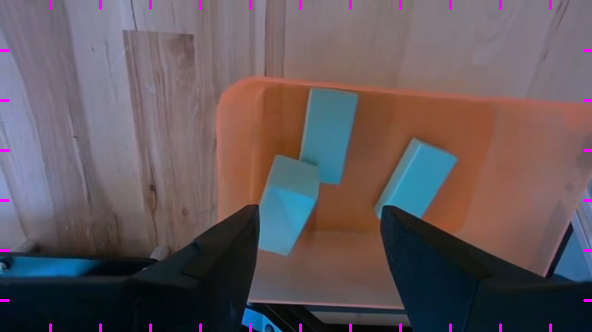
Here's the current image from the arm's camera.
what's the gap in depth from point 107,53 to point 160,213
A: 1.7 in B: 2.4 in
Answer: A
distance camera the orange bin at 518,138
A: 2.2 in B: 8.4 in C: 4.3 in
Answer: B
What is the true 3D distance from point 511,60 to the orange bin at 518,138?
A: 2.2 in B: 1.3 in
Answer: A
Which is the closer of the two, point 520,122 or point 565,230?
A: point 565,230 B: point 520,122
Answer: B
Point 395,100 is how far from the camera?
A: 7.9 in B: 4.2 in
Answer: A
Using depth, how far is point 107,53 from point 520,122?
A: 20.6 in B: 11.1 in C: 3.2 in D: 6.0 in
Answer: B
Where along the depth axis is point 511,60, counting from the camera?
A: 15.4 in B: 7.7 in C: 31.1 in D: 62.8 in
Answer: B
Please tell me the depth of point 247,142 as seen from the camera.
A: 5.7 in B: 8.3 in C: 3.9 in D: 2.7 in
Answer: B
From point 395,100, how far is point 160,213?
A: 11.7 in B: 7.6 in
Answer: B
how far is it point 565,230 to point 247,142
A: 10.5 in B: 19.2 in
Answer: A
